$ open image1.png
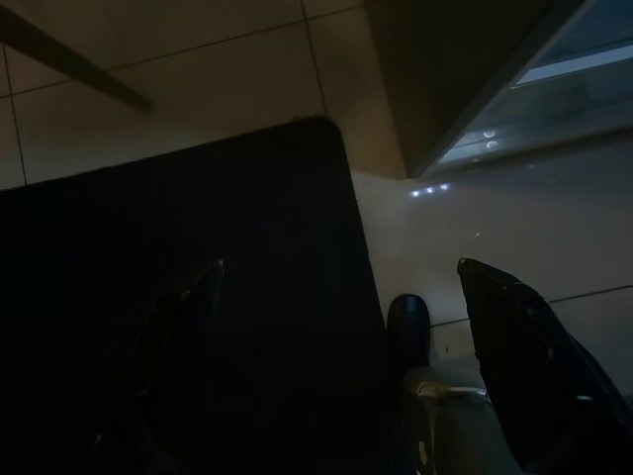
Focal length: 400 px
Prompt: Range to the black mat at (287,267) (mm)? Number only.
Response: 650

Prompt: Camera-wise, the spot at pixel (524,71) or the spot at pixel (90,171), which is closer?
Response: spot at pixel (524,71)

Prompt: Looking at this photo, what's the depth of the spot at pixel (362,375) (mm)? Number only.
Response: 627

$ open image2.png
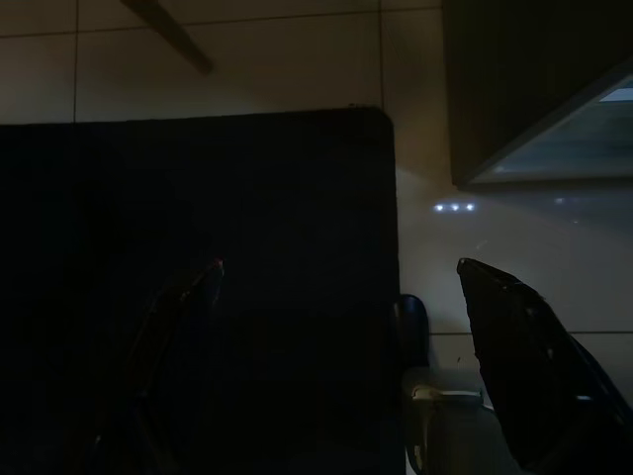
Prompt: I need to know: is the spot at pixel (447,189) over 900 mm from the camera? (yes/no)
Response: no

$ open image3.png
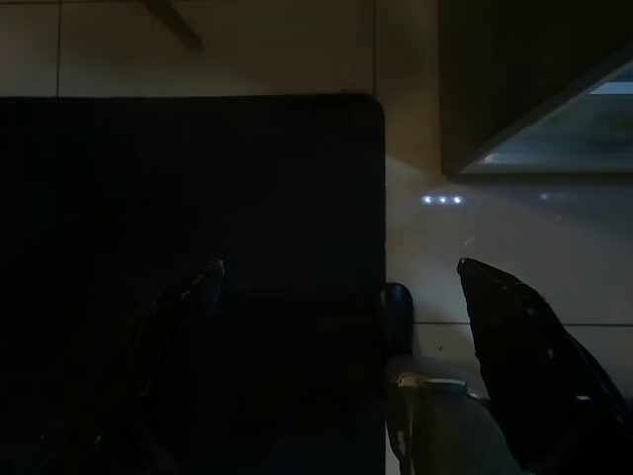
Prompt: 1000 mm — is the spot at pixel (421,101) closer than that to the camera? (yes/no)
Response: yes

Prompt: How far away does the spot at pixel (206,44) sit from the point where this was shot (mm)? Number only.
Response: 683

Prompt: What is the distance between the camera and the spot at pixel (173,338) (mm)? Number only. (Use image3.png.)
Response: 78

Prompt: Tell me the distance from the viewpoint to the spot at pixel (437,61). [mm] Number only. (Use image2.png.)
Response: 660

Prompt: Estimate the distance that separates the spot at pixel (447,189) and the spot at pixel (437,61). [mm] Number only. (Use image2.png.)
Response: 212

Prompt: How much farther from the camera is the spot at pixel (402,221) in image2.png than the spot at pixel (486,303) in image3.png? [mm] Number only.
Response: 550

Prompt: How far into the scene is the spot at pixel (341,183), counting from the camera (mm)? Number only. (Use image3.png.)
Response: 652

